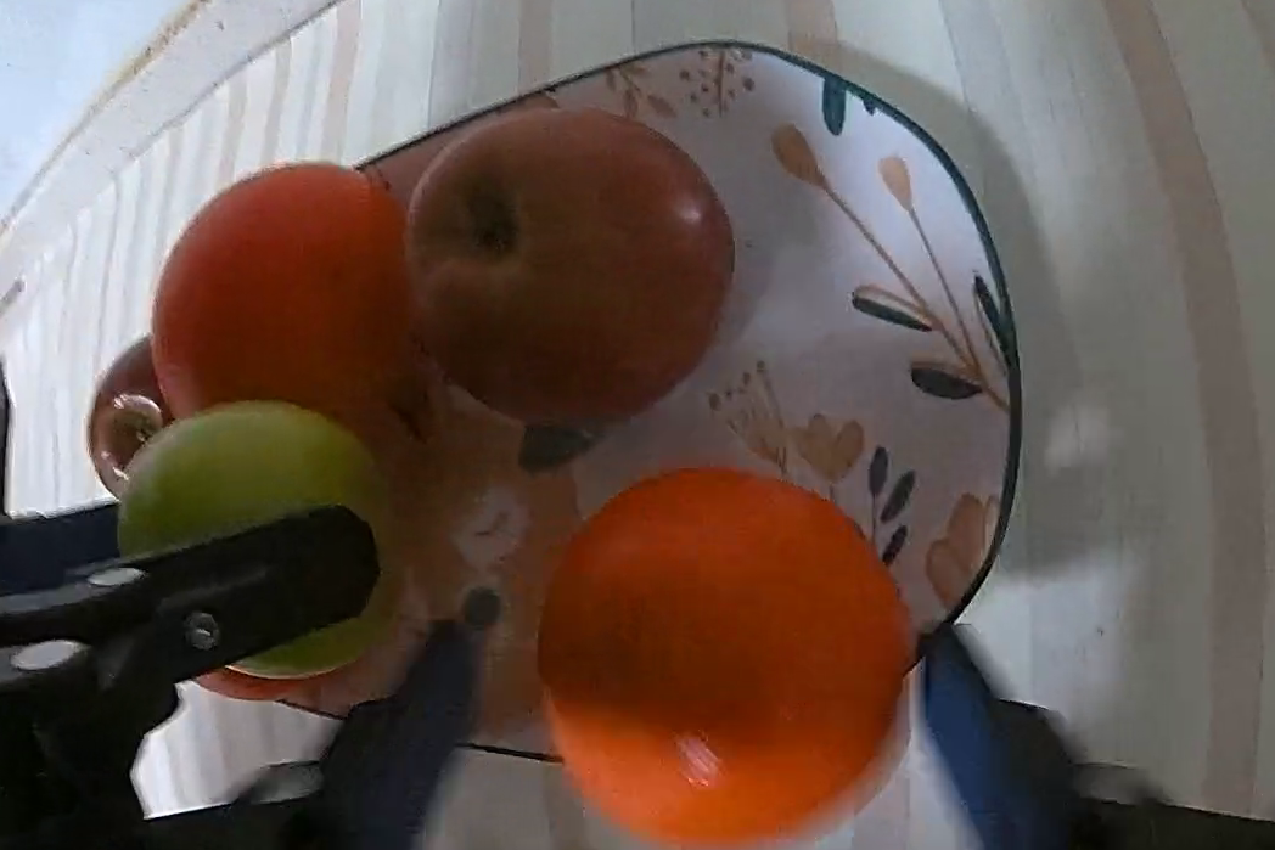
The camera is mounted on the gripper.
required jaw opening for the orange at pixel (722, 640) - 4.8 centimetres
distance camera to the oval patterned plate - 15.2 centimetres
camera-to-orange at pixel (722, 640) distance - 8.7 centimetres
